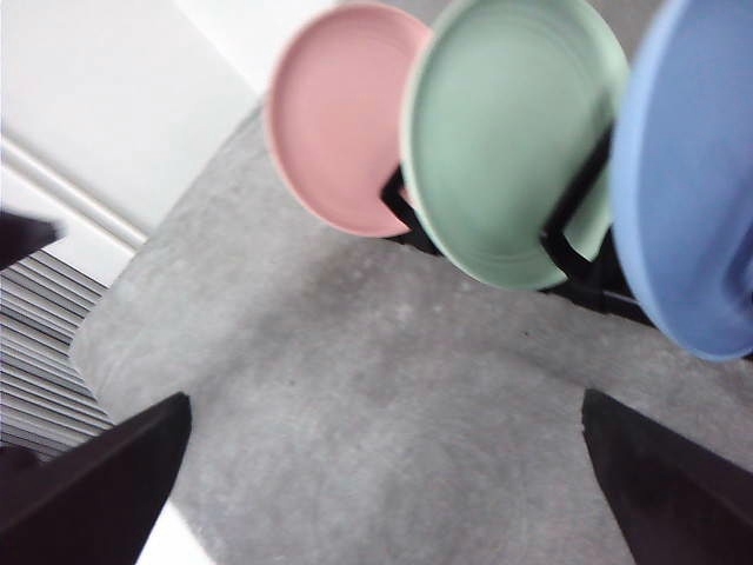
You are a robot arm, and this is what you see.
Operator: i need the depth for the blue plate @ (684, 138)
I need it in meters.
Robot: 0.246 m.
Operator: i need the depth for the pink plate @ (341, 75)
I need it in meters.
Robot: 0.470 m.
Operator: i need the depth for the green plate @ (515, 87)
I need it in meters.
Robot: 0.357 m.
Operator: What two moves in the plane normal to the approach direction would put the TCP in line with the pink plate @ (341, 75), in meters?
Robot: Left: 0.039 m and up: 0.071 m.
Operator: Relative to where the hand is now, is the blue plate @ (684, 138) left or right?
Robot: Right.
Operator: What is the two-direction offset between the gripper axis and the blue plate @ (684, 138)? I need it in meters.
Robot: Right: 0.137 m and up: 0.044 m.
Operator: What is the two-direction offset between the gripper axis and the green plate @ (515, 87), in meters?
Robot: Right: 0.087 m and up: 0.064 m.
